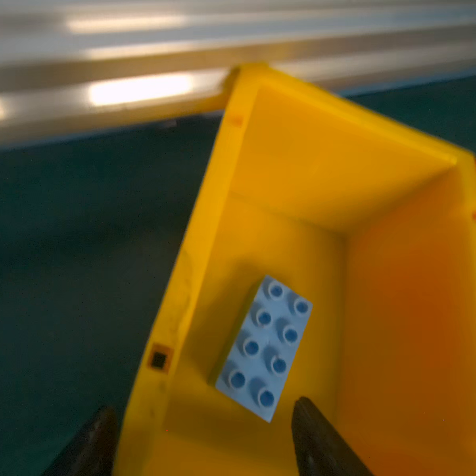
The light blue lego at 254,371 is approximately 3.2cm in width.
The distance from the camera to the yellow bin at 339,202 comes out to 16.9cm.
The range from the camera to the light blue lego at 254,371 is 13.8cm.
